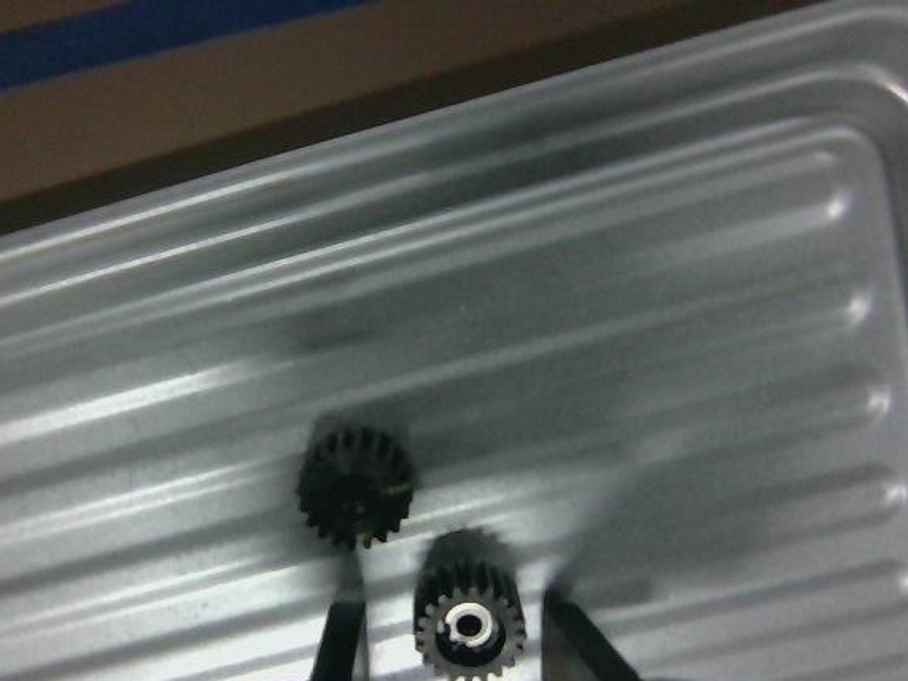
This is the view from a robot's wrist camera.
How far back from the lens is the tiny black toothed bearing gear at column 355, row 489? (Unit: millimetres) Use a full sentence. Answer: Relative to the camera, the tiny black toothed bearing gear at column 355, row 489 sits at a depth of 136 millimetres.
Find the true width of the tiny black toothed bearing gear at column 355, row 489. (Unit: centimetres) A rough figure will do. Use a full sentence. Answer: The width of the tiny black toothed bearing gear at column 355, row 489 is 2 centimetres.
